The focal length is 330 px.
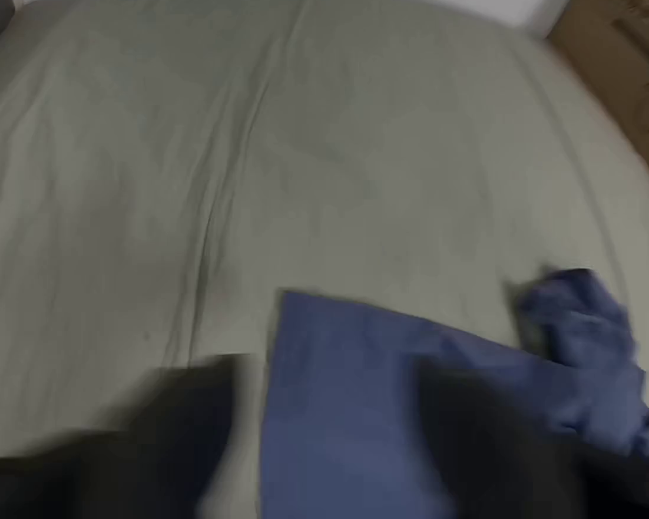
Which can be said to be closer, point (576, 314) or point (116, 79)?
point (576, 314)

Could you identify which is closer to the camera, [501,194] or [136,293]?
[136,293]

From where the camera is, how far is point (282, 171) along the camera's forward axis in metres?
0.31

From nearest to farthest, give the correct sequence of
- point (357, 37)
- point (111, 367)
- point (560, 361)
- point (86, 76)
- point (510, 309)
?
1. point (111, 367)
2. point (560, 361)
3. point (510, 309)
4. point (86, 76)
5. point (357, 37)

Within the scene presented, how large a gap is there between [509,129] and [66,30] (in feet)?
2.50

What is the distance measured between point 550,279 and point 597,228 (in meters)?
0.17

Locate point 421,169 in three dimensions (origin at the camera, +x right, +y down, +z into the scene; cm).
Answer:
(10.5, -9.5, 34.3)

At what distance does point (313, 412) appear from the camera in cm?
22.2

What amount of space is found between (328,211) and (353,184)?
0.04 metres

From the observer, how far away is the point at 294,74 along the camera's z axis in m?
0.38

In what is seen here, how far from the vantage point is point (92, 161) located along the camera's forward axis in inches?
10.83

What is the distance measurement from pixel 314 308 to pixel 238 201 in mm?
115

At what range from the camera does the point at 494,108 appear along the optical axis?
44.0 cm

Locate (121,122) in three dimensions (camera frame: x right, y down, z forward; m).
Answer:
(-0.225, -0.144, 0.302)

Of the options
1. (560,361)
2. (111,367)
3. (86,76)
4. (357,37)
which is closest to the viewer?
(111,367)

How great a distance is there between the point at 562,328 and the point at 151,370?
1.132ft

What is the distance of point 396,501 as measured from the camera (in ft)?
0.65

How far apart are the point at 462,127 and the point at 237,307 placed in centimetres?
35.6

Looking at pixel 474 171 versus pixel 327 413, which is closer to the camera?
pixel 327 413

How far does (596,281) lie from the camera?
0.28 meters

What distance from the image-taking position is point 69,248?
0.24 m

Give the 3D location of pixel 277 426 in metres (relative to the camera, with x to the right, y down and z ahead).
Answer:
(-0.032, 0.116, 0.214)

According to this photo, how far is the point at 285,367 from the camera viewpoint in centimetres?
23.3
